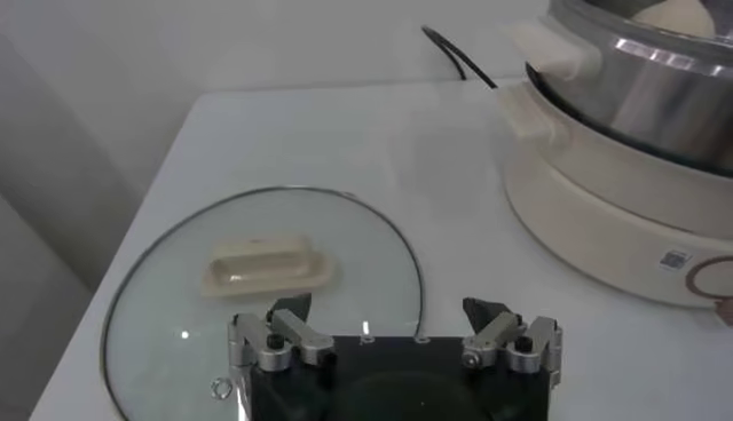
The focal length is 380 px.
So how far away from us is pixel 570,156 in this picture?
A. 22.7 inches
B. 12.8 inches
B. 12.8 inches
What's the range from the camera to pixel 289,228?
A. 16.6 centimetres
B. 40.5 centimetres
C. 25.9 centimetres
B. 40.5 centimetres
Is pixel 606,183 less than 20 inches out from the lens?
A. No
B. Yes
B. Yes
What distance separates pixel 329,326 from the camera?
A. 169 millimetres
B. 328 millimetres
B. 328 millimetres
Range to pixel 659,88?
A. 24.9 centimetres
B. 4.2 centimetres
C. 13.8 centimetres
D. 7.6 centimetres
A. 24.9 centimetres
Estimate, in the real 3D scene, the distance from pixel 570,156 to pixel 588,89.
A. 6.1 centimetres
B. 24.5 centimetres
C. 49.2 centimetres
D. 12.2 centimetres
A. 6.1 centimetres
